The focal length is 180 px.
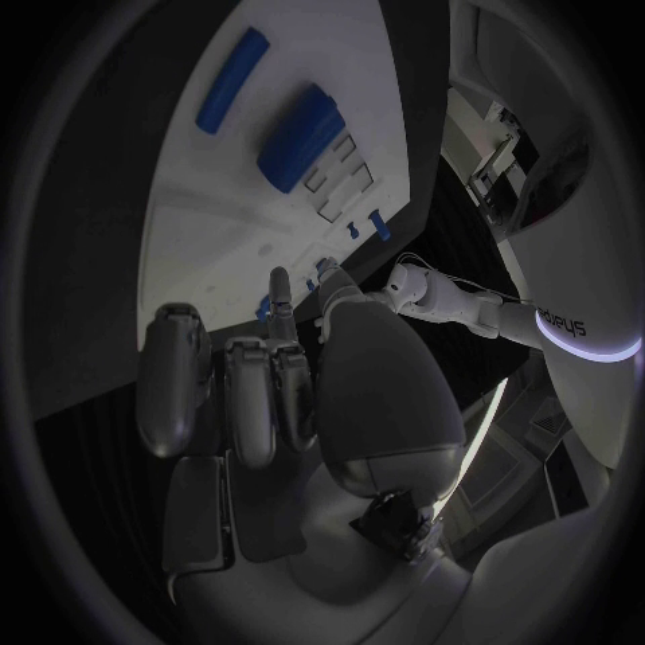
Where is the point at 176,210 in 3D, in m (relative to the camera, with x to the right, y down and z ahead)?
(-0.096, -0.061, 0.093)

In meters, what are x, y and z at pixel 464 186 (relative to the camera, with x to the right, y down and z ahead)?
(1.075, -0.798, 0.920)

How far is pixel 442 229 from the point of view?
1.071 m

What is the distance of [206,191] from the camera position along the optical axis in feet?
0.353

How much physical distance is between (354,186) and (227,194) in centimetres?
13.1

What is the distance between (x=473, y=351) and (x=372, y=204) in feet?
4.580

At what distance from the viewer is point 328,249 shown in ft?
1.019

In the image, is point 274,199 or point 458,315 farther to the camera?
point 458,315

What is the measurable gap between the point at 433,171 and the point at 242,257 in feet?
1.225

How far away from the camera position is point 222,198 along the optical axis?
0.122 meters

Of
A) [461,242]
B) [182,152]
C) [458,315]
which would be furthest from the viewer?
[461,242]

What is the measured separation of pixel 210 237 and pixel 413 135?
0.840 ft

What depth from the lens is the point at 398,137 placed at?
0.529 ft

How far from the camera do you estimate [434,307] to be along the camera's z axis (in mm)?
455

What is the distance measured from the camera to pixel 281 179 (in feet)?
0.354

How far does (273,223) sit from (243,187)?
0.188 ft

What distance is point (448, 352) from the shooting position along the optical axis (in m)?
1.169

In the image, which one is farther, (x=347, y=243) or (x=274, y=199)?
(x=347, y=243)

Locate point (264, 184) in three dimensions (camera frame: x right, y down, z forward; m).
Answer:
(-0.047, -0.097, 0.138)

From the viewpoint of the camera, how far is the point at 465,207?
3.117 ft

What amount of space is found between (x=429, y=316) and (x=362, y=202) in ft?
1.227

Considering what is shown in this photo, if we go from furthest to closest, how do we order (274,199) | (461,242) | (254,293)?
(461,242), (254,293), (274,199)

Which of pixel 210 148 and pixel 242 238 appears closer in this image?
pixel 210 148
